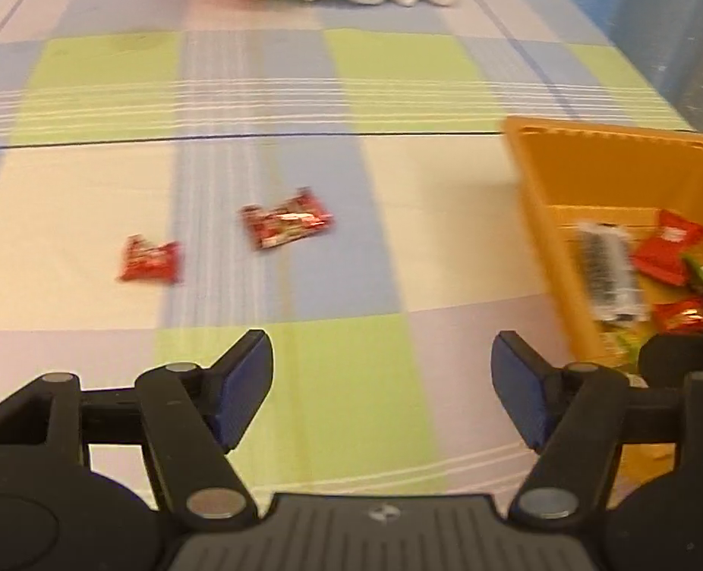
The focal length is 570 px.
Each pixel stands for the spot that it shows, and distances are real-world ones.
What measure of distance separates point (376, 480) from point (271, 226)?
0.573 ft

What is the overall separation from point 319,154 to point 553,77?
294 mm

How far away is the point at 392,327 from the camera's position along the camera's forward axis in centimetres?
34.3

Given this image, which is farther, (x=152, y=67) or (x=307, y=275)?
(x=152, y=67)

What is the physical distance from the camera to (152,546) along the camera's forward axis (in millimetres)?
56

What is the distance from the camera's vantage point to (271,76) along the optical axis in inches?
19.21

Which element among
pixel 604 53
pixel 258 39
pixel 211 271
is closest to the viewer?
pixel 211 271

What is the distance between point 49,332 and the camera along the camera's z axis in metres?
0.31

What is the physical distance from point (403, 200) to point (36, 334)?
10.60 inches

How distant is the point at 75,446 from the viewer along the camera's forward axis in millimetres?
75

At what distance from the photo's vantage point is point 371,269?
0.37 metres

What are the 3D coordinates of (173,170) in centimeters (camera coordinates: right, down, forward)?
(-13.3, -8.3, 40.1)

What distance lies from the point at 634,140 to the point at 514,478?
0.28 metres

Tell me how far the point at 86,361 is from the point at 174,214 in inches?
4.88

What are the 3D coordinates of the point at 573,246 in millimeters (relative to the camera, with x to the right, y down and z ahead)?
(164, -26, 398)

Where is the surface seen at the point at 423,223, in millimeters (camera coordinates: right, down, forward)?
(51, -44, 400)

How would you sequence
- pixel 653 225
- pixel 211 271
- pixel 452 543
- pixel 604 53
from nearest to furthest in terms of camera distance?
pixel 452 543 < pixel 211 271 < pixel 653 225 < pixel 604 53

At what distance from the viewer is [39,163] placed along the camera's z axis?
0.39 m

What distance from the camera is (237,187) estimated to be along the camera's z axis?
1.312ft

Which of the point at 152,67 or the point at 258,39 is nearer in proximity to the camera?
the point at 152,67

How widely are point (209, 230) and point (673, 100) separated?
1.26 m

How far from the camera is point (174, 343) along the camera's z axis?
0.32m

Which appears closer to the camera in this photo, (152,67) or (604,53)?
(152,67)
